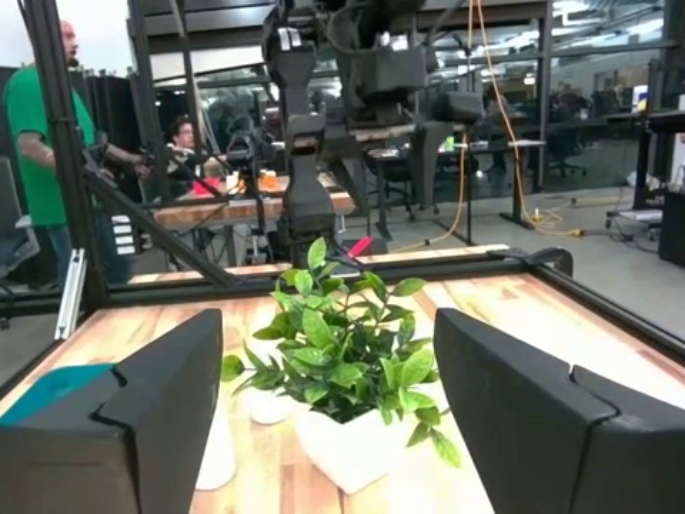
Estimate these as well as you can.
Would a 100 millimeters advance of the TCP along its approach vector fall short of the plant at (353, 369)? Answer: Yes.
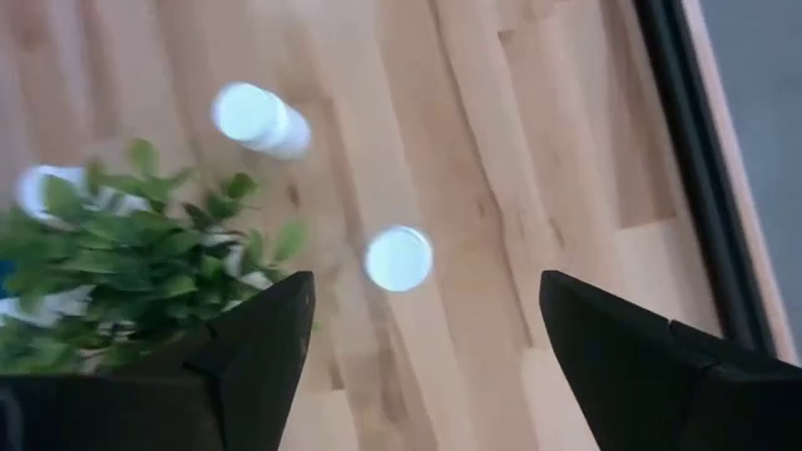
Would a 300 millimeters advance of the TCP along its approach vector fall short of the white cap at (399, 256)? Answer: No.
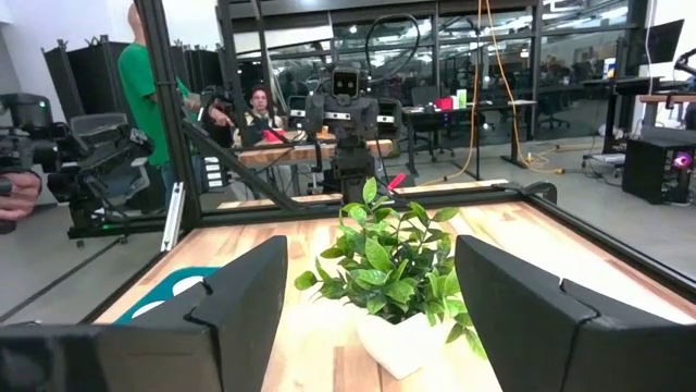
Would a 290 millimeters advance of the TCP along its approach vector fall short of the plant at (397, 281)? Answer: No.
